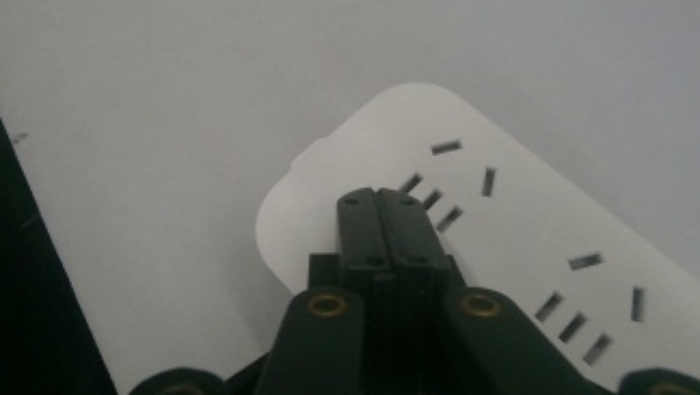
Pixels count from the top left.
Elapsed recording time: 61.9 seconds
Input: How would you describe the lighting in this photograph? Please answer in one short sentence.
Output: The lighting is rather dim and the scene appears grey.
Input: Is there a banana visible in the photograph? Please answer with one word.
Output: No
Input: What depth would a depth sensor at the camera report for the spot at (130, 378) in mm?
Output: 130 millimeters
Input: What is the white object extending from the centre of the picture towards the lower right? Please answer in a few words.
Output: A white power strip
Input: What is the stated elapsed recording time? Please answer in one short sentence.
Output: The elapsed recording time is 61.9 seconds.
